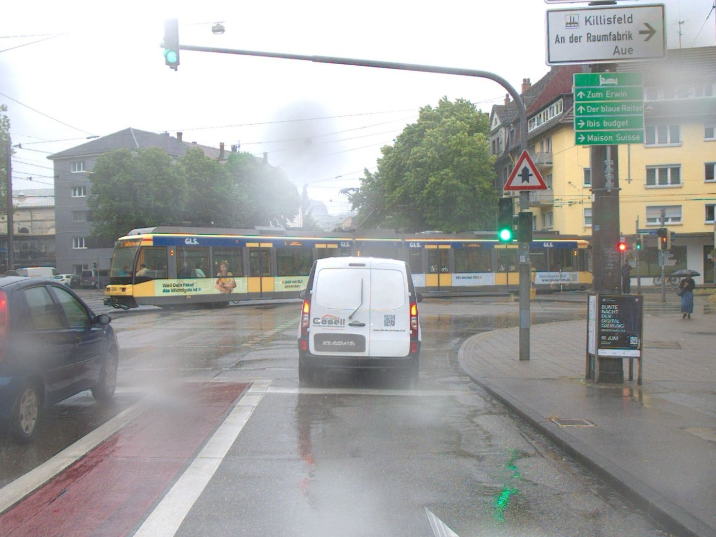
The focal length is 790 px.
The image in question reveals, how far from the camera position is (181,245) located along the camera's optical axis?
3220cm

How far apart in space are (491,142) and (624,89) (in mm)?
2035

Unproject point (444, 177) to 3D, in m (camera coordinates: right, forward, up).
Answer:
(6.77, 61.77, 6.79)

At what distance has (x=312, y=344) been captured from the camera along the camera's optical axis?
1066 cm

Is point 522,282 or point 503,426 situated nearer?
point 503,426

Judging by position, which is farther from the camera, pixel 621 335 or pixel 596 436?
pixel 621 335

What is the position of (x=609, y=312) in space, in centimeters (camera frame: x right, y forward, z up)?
(372, 1156, -61)

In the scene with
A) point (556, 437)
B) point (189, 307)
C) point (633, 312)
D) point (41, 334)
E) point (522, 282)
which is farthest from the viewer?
point (522, 282)

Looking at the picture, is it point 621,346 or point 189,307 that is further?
point 189,307

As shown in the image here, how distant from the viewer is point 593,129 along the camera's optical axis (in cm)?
1135

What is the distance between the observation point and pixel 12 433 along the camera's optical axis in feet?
22.1

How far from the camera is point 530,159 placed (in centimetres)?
1479

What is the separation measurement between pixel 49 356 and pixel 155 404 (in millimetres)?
1973

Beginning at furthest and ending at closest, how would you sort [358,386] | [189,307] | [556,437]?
[189,307] → [358,386] → [556,437]

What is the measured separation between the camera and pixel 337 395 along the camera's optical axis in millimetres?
10608

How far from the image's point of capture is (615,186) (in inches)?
457

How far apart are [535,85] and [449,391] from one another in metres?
4.58

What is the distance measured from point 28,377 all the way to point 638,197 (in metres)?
8.65

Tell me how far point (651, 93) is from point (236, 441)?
7.80 metres

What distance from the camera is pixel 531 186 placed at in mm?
14780

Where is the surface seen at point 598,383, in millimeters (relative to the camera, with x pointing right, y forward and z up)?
(3500, 11393, -1590)

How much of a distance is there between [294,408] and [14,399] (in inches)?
175

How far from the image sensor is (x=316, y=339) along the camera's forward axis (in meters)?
10.7
